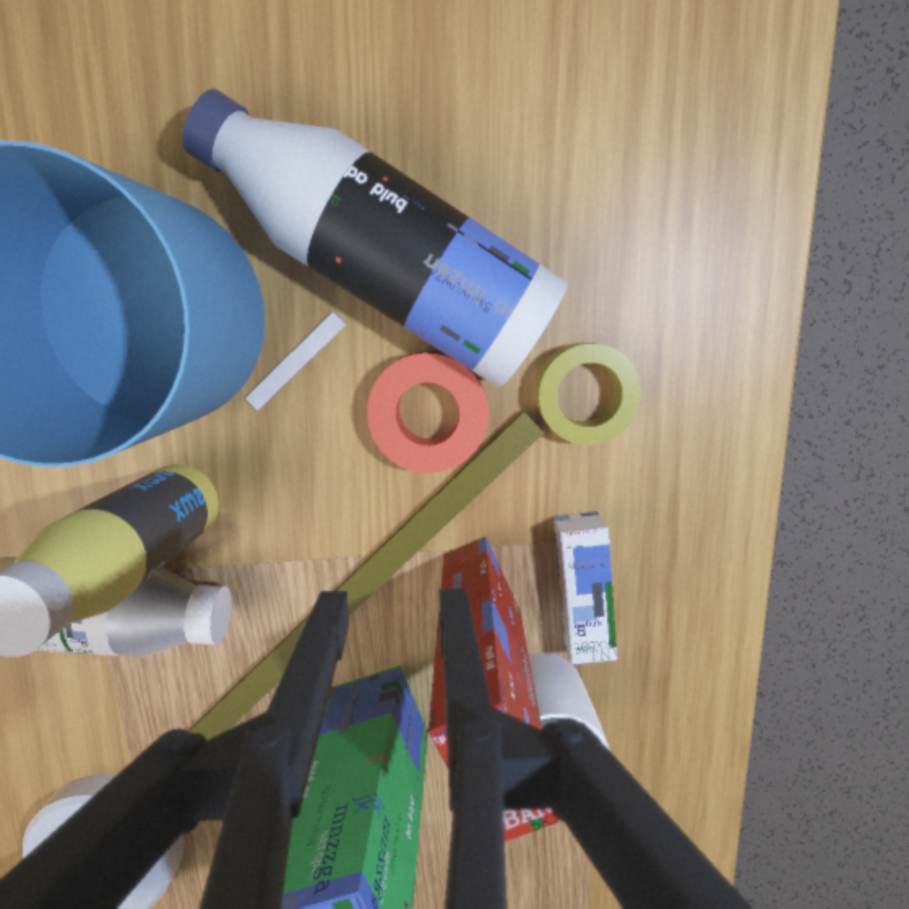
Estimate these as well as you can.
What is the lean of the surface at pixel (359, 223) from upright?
89°
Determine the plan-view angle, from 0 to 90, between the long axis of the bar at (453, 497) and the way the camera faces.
41°
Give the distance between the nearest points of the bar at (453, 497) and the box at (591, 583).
1.5 inches
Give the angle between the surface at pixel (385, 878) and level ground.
90°
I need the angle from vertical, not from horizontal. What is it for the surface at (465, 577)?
0°
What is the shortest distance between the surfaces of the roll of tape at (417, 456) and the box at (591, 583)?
2.3 inches
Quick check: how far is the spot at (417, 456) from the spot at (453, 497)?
1.3 inches
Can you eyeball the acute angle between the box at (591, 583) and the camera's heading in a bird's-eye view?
11°
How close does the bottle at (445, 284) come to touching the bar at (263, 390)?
0.8 inches
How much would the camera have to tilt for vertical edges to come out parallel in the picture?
77°
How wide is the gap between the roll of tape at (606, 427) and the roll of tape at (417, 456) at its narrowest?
1.0 inches
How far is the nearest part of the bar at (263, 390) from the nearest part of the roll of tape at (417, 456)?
1.2 inches
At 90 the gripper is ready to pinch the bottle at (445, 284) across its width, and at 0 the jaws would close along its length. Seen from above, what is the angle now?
32°
